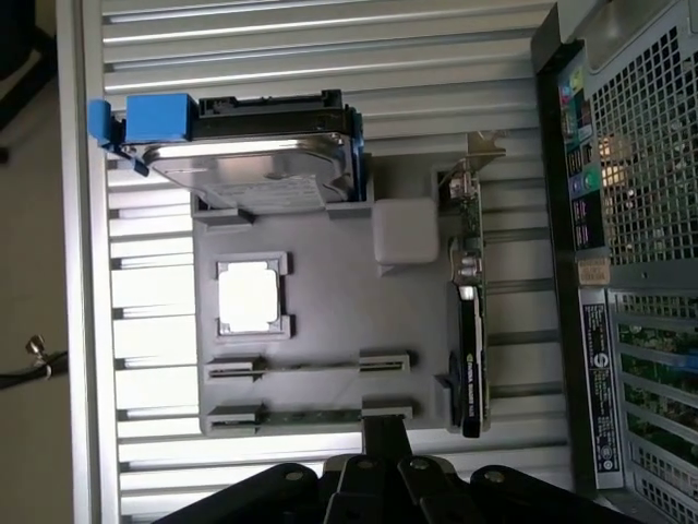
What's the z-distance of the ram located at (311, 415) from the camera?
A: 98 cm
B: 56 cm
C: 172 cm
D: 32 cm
D
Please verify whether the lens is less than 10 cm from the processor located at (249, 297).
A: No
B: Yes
A
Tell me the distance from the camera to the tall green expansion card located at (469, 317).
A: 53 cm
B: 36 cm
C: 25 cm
C
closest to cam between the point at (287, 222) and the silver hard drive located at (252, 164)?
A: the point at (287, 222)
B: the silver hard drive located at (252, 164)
B
